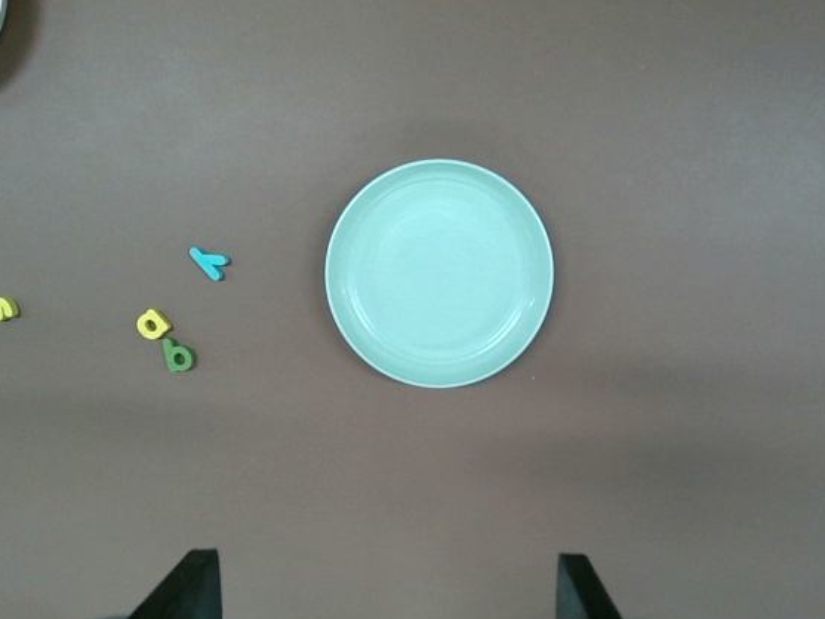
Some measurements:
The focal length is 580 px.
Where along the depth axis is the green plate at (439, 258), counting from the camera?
Its depth is about 0.514 meters.

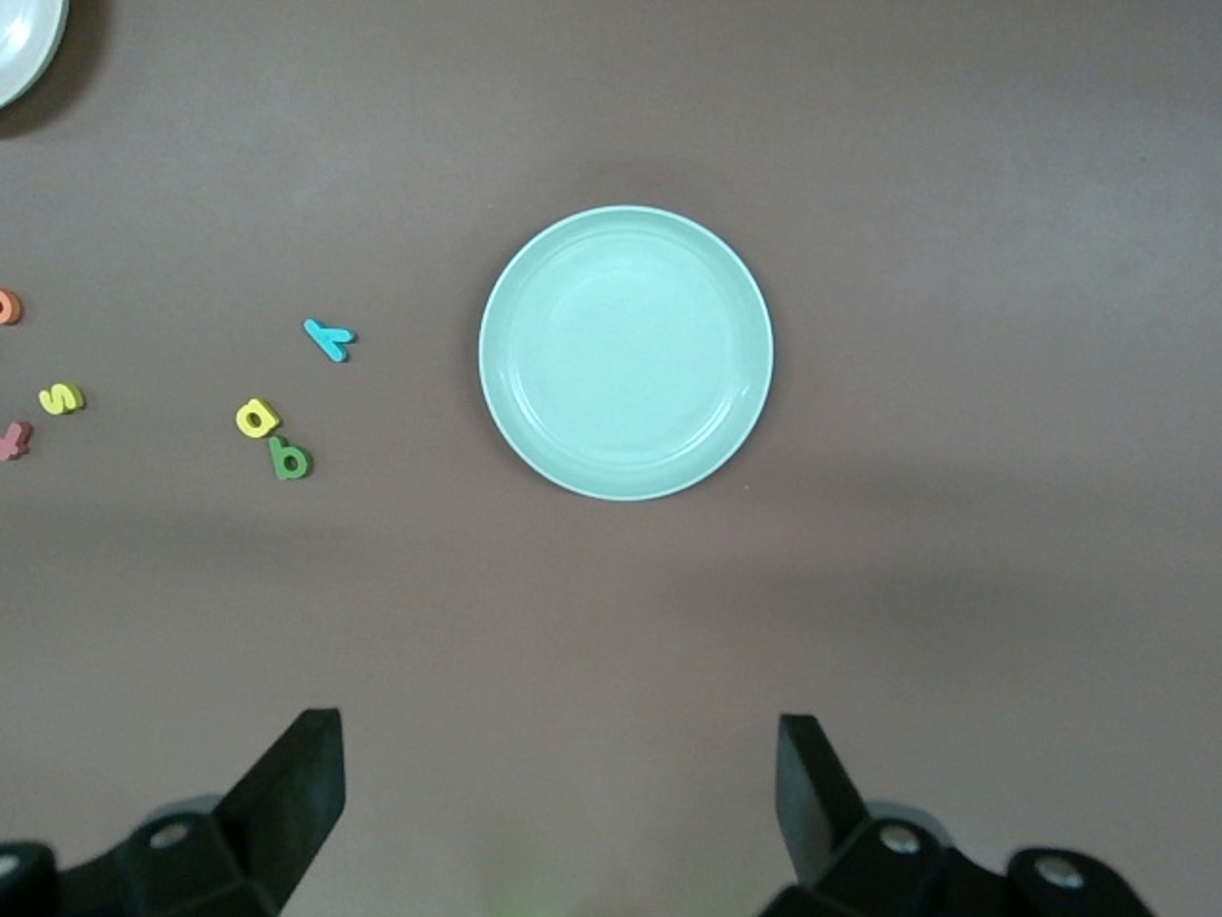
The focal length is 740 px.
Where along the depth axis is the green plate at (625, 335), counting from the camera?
Its depth is about 0.515 meters.

